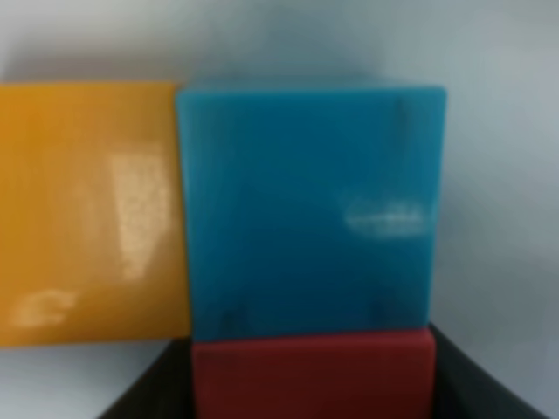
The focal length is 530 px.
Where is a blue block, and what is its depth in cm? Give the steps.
Location: (311, 204)
Endpoints: (186, 214), (437, 211)
Size in pixels = sqrt((437 - 186)^2 + (214 - 211)^2) = 251 px
Actual size ≈ 4.1 cm
Depth = focal length * actual size / size in pixels = 530 * 4.1 / 251 = 8.7 cm
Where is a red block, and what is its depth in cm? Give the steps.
Location: (313, 375)
Endpoints: (193, 373), (433, 373)
Size in pixels = 433 - 193 = 240 px
Actual size ≈ 4.2 cm
Depth = focal length * actual size / size in pixels = 530 * 4.2 / 240 = 9.3 cm
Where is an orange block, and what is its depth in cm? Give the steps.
Location: (92, 210)
Endpoints: (89, 82), (95, 340)
Size in pixels = sqrt((95 - 89)^2 + (340 - 82)^2) = 258 px
Actual size ≈ 4.3 cm
Depth = focal length * actual size / size in pixels = 530 * 4.3 / 258 = 8.8 cm
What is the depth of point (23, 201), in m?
0.086
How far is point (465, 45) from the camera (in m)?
0.115
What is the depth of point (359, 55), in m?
0.114
